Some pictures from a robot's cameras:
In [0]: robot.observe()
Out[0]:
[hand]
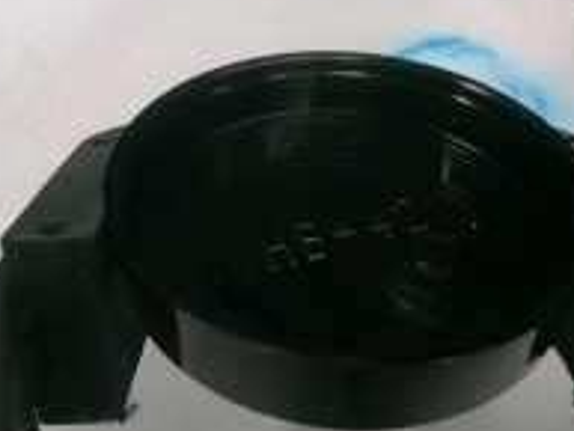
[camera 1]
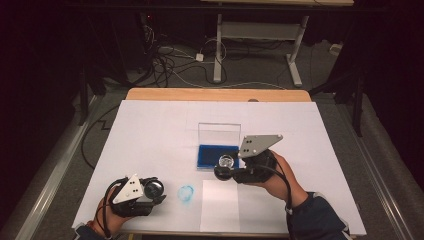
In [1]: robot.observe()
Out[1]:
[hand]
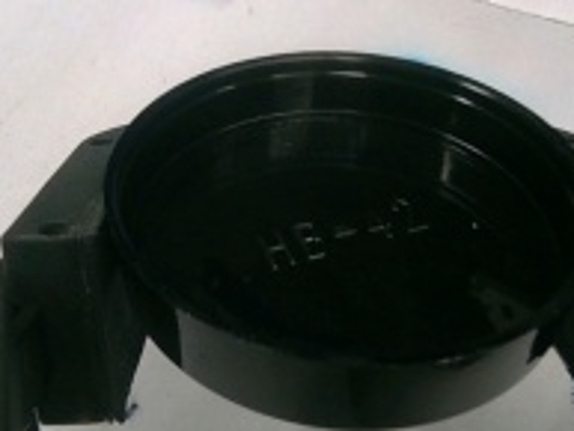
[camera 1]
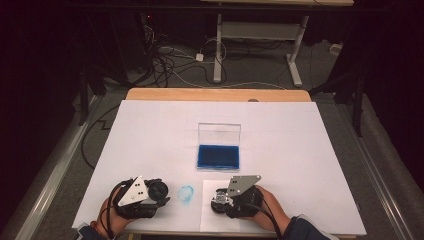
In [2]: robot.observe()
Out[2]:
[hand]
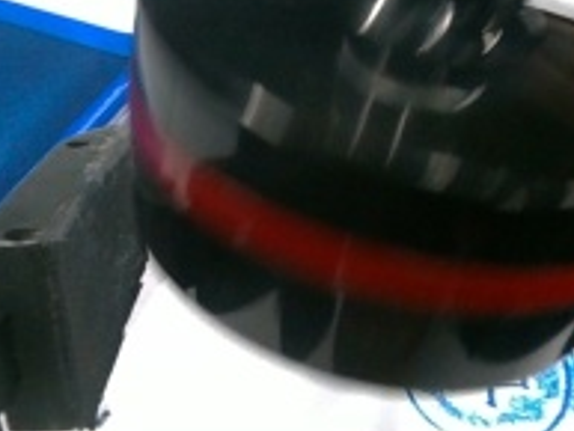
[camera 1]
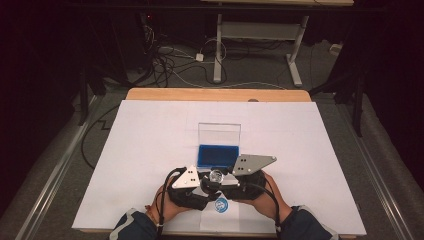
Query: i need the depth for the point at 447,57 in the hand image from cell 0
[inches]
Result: 7.1 inches
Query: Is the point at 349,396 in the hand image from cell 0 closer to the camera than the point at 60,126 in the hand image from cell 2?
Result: yes
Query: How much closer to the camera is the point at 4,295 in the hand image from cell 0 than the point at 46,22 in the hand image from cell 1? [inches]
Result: 5.6 inches
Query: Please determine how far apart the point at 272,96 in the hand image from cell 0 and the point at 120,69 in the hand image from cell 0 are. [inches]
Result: 4.0 inches
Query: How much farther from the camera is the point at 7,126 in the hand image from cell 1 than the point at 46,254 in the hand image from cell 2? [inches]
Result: 4.9 inches
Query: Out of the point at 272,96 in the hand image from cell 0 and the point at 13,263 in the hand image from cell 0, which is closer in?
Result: the point at 13,263 in the hand image from cell 0
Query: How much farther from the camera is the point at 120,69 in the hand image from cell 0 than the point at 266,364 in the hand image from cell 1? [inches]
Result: 5.0 inches
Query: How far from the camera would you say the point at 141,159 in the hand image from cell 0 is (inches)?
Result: 3.8 inches
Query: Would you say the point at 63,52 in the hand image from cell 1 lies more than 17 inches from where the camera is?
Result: no
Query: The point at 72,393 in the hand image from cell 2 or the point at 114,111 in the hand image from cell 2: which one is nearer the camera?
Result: the point at 72,393 in the hand image from cell 2
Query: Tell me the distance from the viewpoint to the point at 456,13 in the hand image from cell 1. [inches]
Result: 7.4 inches
